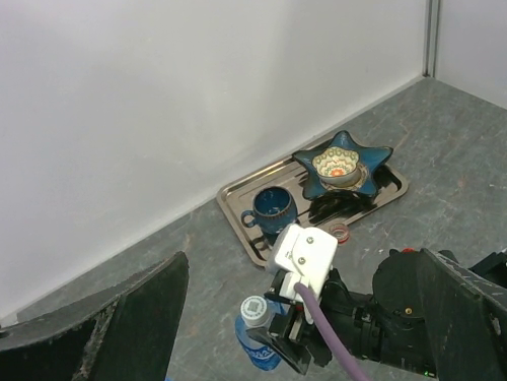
Operator: need width of the white cap
1) 3.2 cm
2) 1.6 cm
Robot: 1
